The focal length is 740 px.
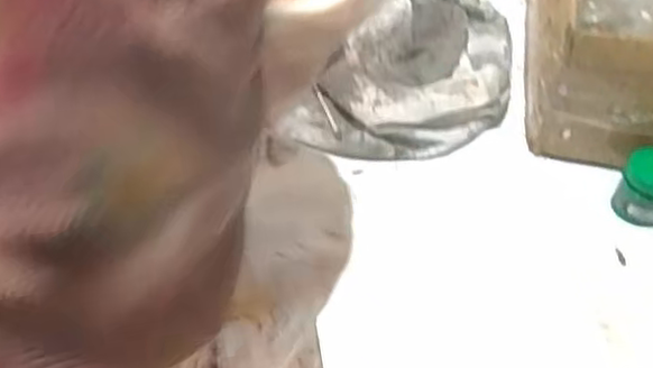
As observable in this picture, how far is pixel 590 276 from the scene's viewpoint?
54.7 centimetres

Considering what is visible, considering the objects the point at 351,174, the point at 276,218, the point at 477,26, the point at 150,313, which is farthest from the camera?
the point at 477,26

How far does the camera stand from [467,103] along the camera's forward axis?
61.0 centimetres

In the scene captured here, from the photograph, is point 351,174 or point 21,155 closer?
point 21,155

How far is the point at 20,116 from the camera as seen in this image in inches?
3.91

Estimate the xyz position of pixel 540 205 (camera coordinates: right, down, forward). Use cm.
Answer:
(16.0, 1.7, 58.7)

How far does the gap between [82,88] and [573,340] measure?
1.551ft

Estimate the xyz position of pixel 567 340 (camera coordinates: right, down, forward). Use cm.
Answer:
(15.8, 10.4, 51.4)

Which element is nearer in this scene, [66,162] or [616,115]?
[66,162]

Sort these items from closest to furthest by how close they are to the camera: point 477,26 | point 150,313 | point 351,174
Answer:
point 150,313 → point 351,174 → point 477,26

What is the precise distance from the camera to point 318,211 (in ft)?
0.804

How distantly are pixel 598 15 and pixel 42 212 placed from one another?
21.45 inches

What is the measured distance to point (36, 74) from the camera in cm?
9.7

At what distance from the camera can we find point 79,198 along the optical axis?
10.4cm

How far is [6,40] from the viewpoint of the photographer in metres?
0.097

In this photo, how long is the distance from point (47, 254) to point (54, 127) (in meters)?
0.020

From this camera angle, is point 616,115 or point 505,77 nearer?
point 616,115

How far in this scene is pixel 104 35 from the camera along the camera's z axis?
9.9cm

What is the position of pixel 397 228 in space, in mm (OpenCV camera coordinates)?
(53, 34, 570)

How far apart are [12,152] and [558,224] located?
0.524 metres

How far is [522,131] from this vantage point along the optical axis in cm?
63.0

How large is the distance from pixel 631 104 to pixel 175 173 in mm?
506

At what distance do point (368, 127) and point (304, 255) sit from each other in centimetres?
36.3
